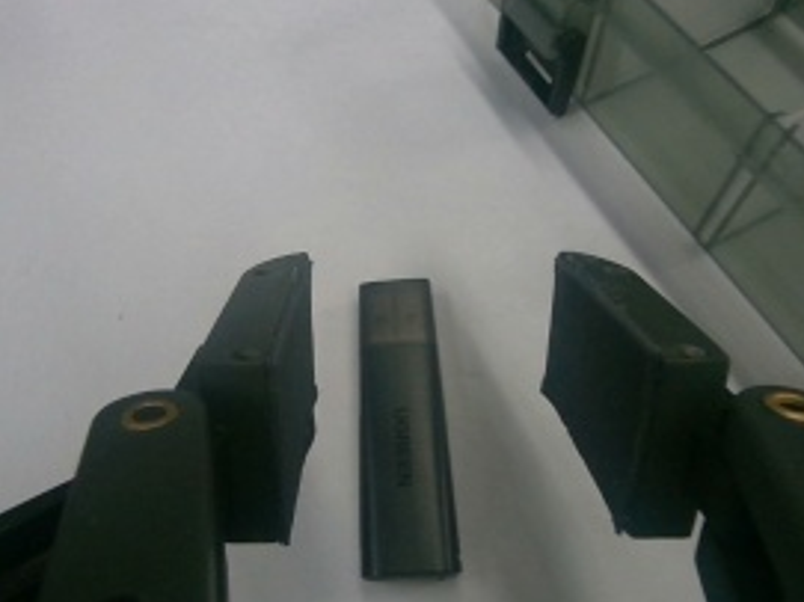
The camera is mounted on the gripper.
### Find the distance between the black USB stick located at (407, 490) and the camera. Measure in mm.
roughly 121 mm

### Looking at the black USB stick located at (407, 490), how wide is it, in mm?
roughly 16 mm

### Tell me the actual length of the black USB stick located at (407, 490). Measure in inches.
roughly 2.4 in

